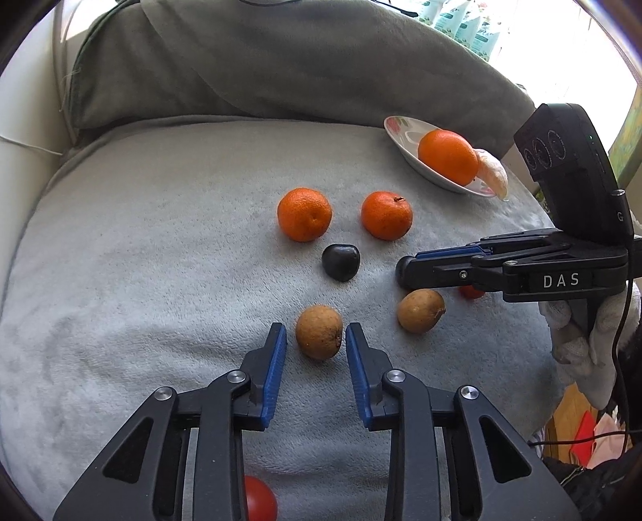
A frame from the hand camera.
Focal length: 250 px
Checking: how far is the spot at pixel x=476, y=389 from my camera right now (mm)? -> Maybe 62 millimetres.
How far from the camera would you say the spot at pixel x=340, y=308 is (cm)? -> Its depth is about 14.5 centimetres.
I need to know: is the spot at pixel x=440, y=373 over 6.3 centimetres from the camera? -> yes
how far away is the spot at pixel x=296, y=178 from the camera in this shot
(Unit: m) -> About 0.211 metres from the camera.
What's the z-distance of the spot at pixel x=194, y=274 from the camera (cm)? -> Roughly 14.0 centimetres.
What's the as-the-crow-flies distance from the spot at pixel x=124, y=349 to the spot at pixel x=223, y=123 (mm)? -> Around 275 millimetres.
